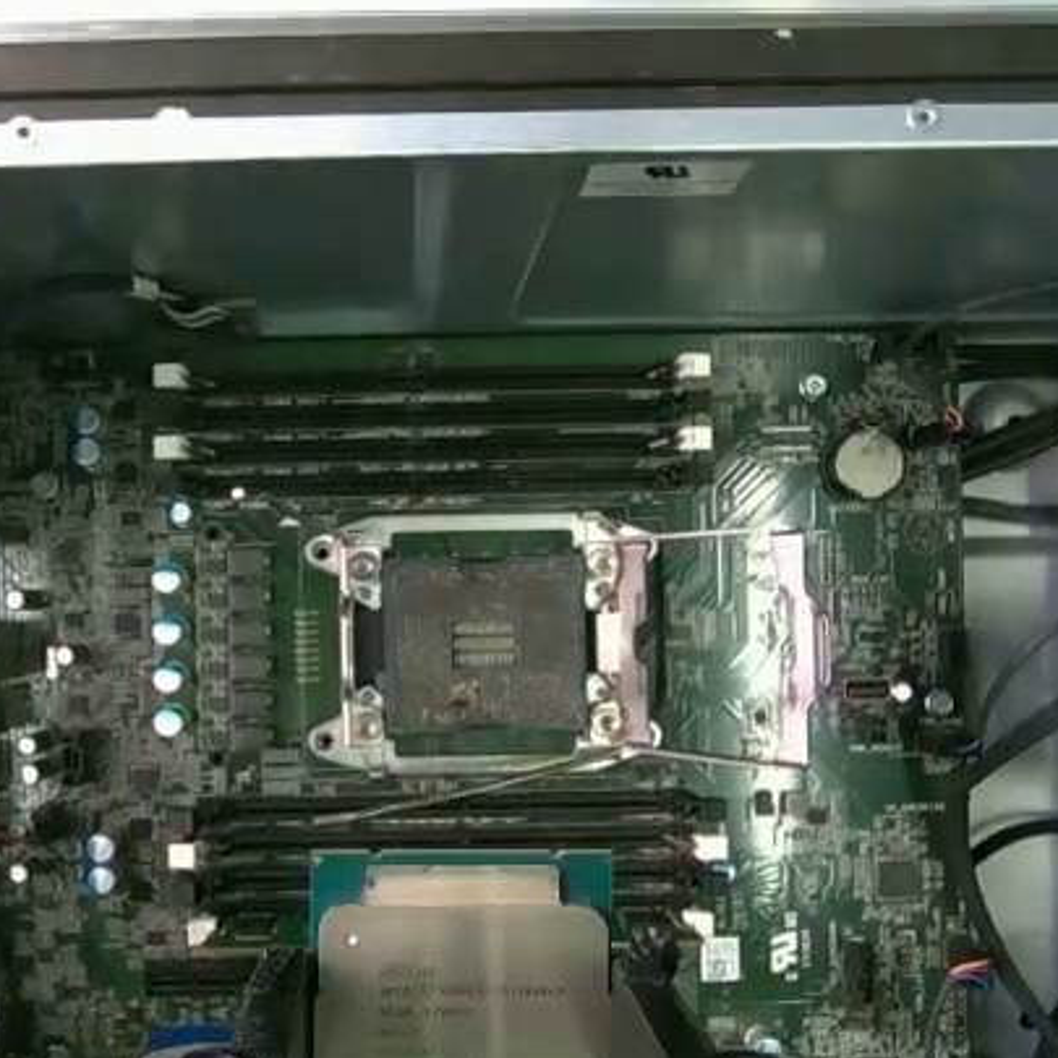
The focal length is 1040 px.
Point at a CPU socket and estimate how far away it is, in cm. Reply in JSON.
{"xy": [487, 625], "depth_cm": 30.3}
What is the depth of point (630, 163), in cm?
18.7
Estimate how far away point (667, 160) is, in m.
0.180
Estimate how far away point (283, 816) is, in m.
0.303
